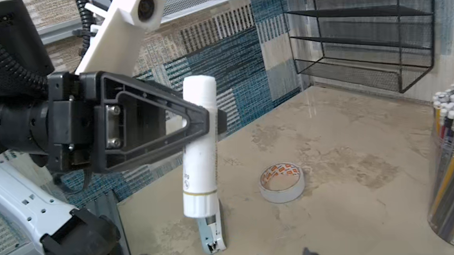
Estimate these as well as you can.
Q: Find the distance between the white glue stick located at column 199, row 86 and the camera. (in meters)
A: roughly 0.184 meters
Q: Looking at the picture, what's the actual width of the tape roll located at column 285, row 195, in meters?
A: roughly 0.094 meters
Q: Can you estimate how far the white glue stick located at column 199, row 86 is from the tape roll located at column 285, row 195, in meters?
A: roughly 0.372 meters
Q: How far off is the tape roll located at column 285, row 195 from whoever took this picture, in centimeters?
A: roughly 49.8 centimeters
